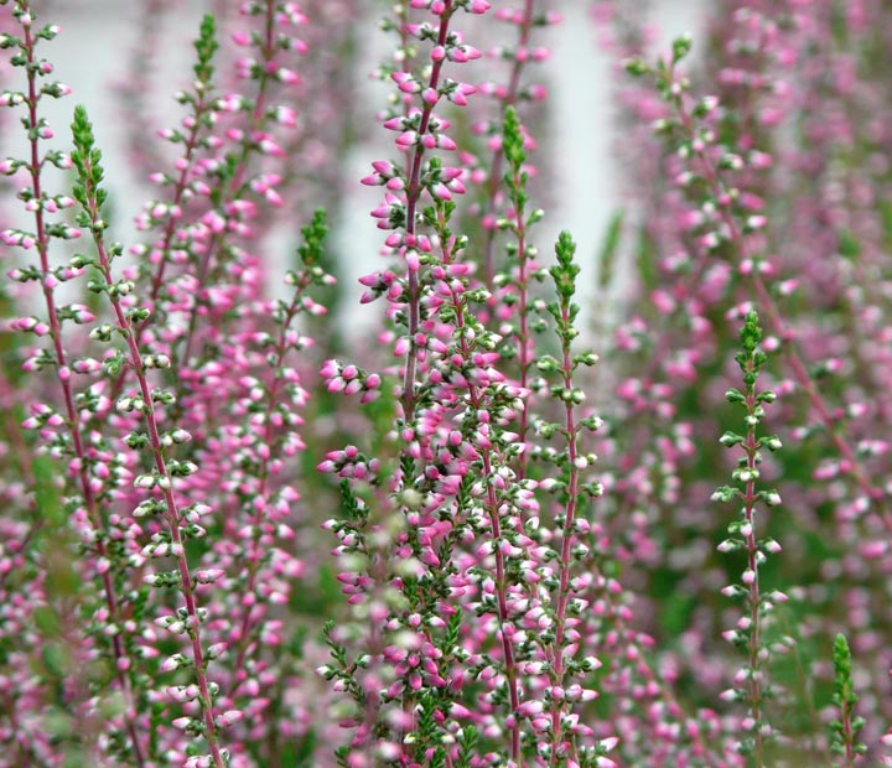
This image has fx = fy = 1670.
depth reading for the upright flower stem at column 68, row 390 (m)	0.330
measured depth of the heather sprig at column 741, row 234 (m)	0.403
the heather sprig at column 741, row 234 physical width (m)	0.018
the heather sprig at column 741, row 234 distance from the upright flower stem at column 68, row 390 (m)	0.168
